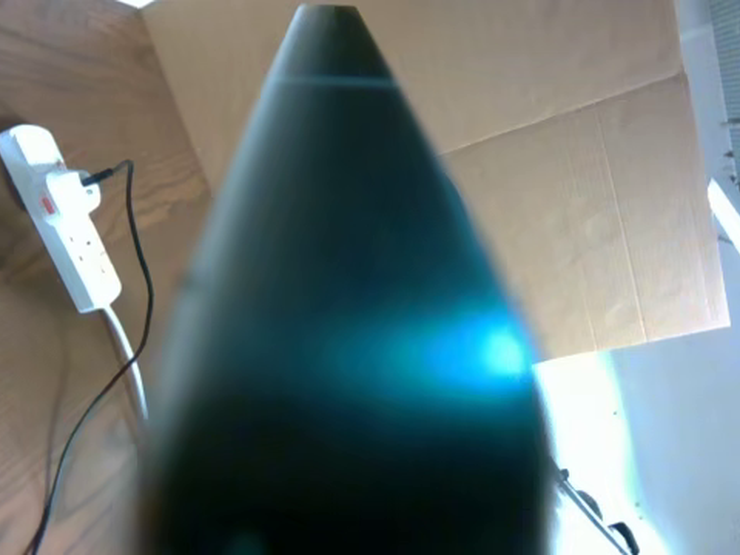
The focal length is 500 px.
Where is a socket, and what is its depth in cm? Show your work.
Position in the image: (60, 202)
Opposite edges: (25, 125), (113, 298)
Apparent size = sqrt((113 - 25)^2 + (298 - 125)^2) = 194 px
True size ≈ 20.4 cm
Distance = focal length * true size / apparent size = 500 * 20.4 / 194 = 52.6 cm
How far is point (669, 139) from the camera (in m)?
0.739
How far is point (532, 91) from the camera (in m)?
0.768
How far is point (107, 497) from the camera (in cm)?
52.3
